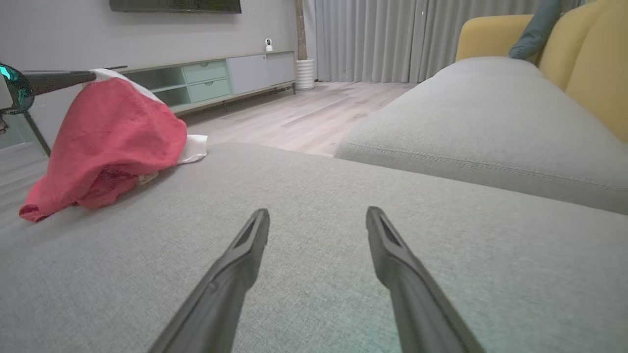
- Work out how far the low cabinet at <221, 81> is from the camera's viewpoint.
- 2.201 meters
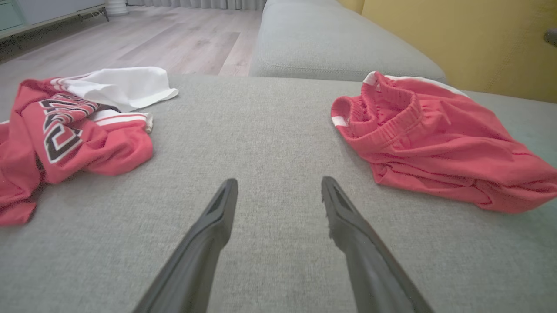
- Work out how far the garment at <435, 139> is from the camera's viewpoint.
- 0.180 meters
